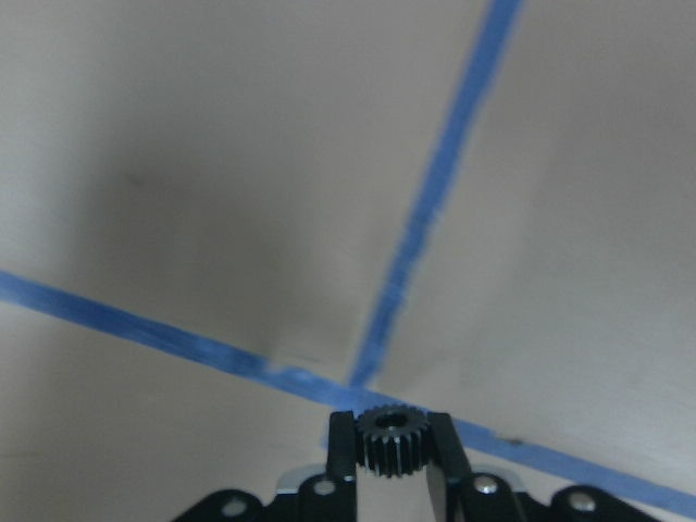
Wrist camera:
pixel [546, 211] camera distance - 179 millimeters
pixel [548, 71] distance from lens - 168 millimeters
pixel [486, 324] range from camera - 188 millimeters
